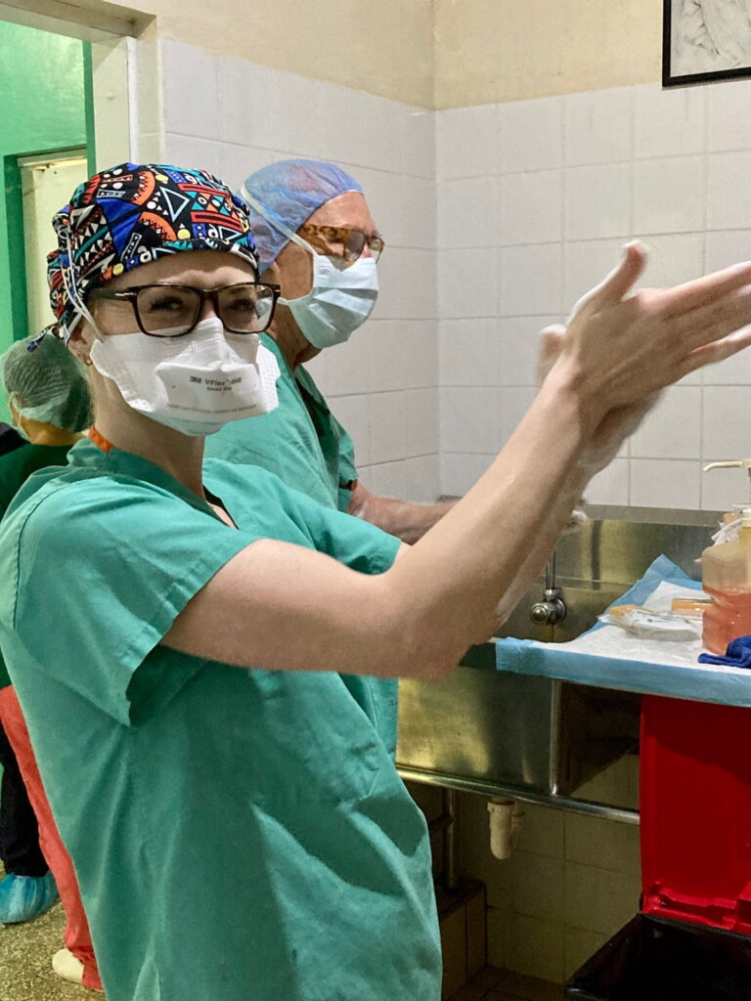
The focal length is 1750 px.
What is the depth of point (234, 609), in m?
1.19
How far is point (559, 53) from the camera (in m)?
2.31
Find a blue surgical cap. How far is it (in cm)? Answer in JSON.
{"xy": [290, 199], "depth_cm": 177.1}
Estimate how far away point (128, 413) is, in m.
1.29
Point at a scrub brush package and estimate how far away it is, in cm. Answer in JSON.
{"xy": [651, 623], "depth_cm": 182.4}
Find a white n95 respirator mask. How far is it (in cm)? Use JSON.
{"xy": [192, 375], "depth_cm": 127.7}
